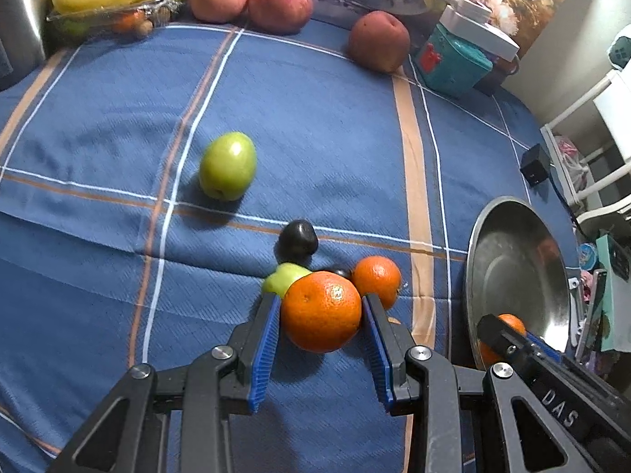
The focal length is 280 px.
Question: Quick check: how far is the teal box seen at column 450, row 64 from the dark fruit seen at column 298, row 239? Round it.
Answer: Roughly 31 cm.

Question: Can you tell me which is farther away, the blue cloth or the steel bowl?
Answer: The steel bowl, I'd say.

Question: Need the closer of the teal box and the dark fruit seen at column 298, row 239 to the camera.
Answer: Going with the dark fruit.

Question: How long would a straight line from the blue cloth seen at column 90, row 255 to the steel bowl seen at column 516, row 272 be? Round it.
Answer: 42 cm

